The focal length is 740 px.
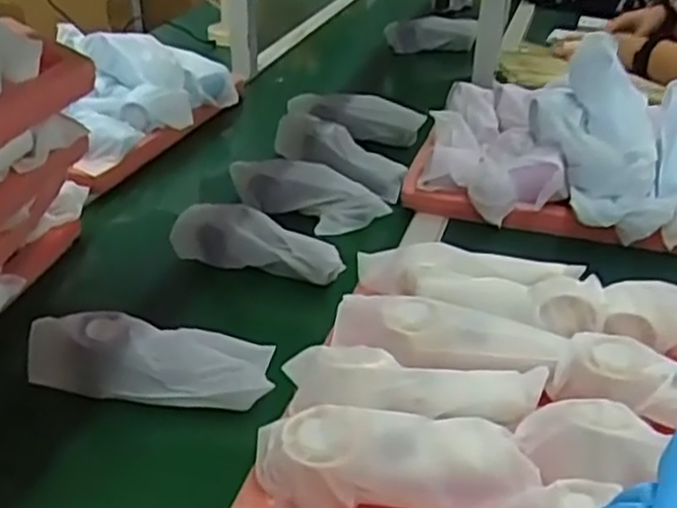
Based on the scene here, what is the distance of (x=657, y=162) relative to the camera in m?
0.842

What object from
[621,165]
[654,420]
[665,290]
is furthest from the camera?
[621,165]

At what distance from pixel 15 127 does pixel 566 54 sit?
1137mm

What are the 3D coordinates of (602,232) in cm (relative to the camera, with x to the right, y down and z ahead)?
(30.7, -2.4, 87.5)

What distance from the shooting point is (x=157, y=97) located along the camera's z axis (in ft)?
3.429

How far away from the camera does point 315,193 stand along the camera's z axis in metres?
0.905

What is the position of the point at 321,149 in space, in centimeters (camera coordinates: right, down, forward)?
(-2.4, -14.7, 104.3)

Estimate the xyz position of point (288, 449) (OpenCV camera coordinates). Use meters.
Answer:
(-0.034, 0.131, 0.493)

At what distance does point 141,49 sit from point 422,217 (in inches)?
19.17

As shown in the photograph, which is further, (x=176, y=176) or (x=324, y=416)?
(x=176, y=176)

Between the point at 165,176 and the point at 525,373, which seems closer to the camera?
the point at 525,373

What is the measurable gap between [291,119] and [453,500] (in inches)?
25.51

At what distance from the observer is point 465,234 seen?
0.938m

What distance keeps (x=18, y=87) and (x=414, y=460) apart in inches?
17.07

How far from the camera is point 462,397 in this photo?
1.822 feet

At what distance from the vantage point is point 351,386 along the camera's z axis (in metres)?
0.536

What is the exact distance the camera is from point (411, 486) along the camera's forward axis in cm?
49.6

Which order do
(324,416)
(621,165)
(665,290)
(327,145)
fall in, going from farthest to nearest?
1. (327,145)
2. (621,165)
3. (665,290)
4. (324,416)

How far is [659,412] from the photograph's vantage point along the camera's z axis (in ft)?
1.863

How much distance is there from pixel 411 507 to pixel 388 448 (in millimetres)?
41

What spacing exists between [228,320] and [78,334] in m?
0.278

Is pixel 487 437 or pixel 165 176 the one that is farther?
pixel 165 176

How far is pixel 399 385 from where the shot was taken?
546 millimetres
